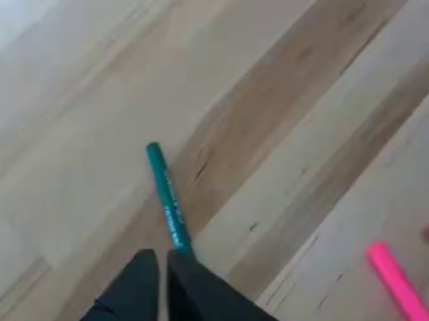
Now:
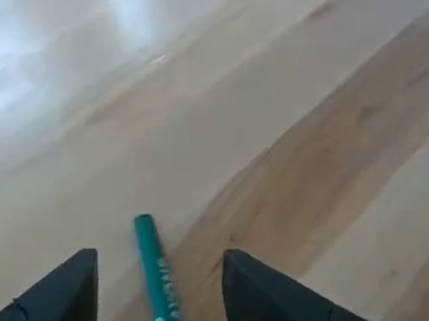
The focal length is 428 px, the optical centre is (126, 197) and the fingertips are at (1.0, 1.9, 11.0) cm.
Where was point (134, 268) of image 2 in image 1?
[147, 177]
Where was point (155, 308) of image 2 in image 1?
[164, 201]
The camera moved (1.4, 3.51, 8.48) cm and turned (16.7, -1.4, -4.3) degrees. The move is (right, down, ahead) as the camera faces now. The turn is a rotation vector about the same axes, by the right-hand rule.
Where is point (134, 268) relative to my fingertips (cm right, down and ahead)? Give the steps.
Same point in image 1: (147, 177)
Lens distortion: small
Without the rotation = (147, 177) rotated by (-16.7, 1.4, 4.3) degrees = (155, 306)
Parallax in y = 306 − 268 = 38 px
Pixels from centre = 306 − 197 = 109 px
Depth = (focal length × move down − pixels from centre × move ahead) / parallax = (428 × 3.51 − 109 × 8.48) / 38 = (1502.28 − 924.32) / 38 = 577.96 / 38 = 15.2 cm
Right of the camera = (x − centre x) × depth / focal length = (134 − 126) × 15.2 / 428 = 0.3 cm
Down from the camera = (y − centre y) × depth / focal length = (268 − 197) × 15.2 / 428 = 2.5 cm
Offset = (right, down, depth) − fingertips = (0.3, 2.5, 15.2) − (1.0, 1.9, 11.0) = (-0.7, 0.6, 4.2) cm
Between the fingers? no
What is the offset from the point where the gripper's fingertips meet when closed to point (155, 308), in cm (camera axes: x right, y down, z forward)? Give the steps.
Same point in image 1: (164, 201)
Lens distortion: small
Without the rotation = (164, 201) rotated by (-16.7, 1.4, 4.3) degrees = (171, 333)
Parallax in y = 333 − 308 = 25 px
Pixels from centre = 333 − 197 = 136 px
Depth = (focal length × move down − pixels from centre × move ahead) / parallax = (428 × 3.51 − 136 × 8.48) / 25 = (1502.28 − 1153.28) / 25 = 349 / 25 = 14.0 cm
Right of the camera = (x − centre x) × depth / focal length = (155 − 126) × 14.0 / 428 = 0.9 cm
Down from the camera = (y − centre y) × depth / focal length = (308 − 197) × 14.0 / 428 = 3.6 cm
Offset = (right, down, depth) − fingertips = (0.9, 3.6, 14.0) − (1.0, 1.9, 11.0) = (-0.1, 1.7, 3.0) cm
Between the fingers? no
